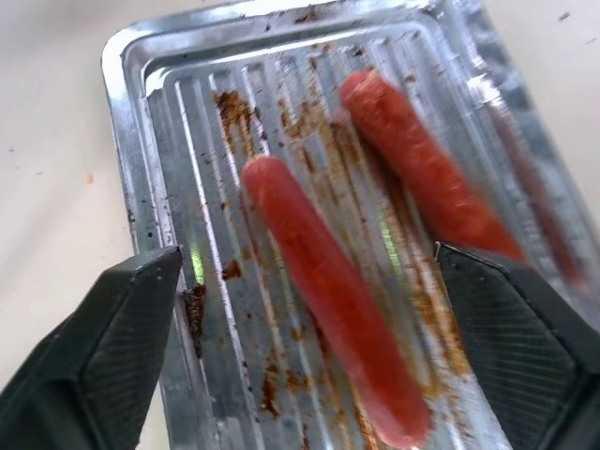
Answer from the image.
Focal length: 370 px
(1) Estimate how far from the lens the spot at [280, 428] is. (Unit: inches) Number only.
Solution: 4.4
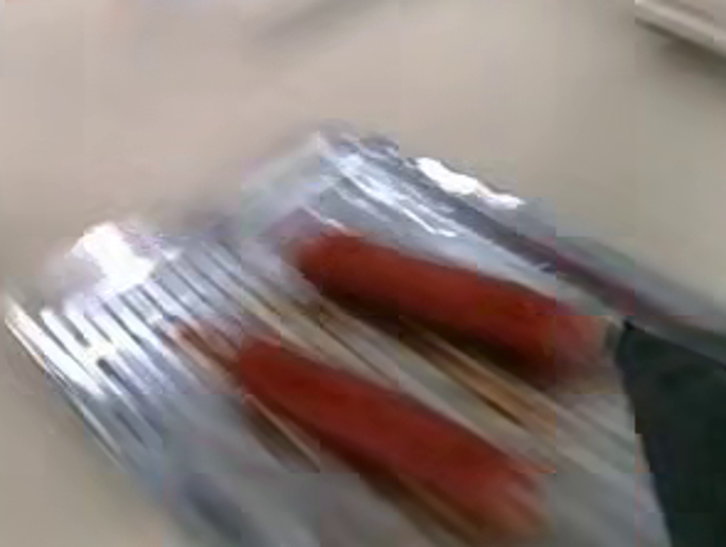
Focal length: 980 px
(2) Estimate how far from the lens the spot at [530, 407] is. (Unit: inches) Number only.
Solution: 9.9
